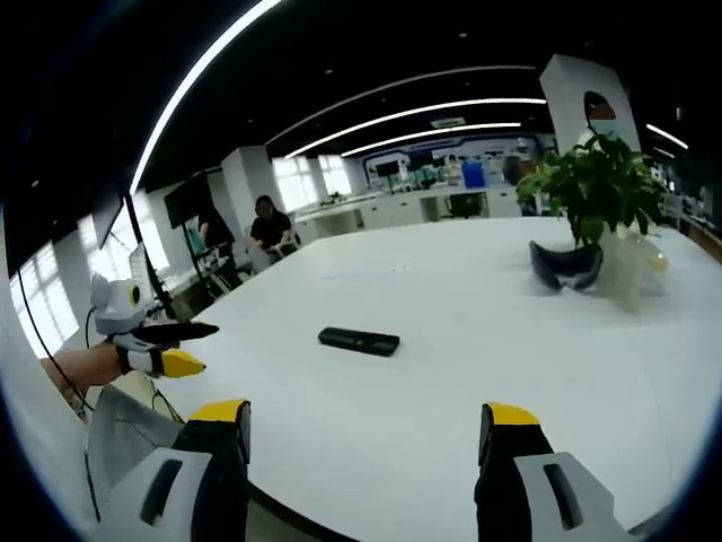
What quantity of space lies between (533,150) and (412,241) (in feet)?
18.621

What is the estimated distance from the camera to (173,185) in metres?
2.904

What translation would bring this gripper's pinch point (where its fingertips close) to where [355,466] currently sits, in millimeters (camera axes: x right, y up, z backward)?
(-18, -127, -67)

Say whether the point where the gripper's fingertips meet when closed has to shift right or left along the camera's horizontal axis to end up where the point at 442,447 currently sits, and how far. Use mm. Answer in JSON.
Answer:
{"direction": "right", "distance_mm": 69}

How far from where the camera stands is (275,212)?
2292 millimetres

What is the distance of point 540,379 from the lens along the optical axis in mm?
215

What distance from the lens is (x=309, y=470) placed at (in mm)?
197

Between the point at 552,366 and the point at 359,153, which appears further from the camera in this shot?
the point at 359,153

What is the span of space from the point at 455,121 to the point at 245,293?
5.645 metres

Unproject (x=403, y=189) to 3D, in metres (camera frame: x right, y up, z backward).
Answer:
(0.914, 2.262, -5.012)

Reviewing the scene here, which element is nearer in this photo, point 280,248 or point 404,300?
point 404,300

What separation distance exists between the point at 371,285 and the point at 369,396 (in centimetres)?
34.5

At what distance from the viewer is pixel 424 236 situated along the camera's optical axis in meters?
0.887

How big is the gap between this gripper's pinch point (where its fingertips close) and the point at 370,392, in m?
0.179

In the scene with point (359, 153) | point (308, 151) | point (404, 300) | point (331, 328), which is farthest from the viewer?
point (359, 153)

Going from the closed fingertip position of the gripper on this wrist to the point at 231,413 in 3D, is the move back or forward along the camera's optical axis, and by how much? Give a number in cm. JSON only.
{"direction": "back", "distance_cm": 4.6}

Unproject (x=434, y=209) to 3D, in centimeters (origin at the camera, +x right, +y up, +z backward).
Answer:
(98.0, 108.4, -301.7)

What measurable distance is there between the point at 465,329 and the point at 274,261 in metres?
2.121

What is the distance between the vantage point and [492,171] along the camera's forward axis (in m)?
2.477

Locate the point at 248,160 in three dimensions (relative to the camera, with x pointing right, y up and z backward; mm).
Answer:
(-1820, 2044, -3085)

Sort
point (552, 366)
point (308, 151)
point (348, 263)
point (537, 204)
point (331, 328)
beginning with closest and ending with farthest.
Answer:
point (552, 366) < point (331, 328) < point (348, 263) < point (537, 204) < point (308, 151)

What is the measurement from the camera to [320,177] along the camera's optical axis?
17.051 ft

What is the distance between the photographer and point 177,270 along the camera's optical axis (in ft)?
10.103

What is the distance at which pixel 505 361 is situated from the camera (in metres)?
0.264

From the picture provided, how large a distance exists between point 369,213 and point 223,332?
249.0 cm

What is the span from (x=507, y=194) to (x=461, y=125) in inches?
143.05

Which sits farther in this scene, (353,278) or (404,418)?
(353,278)
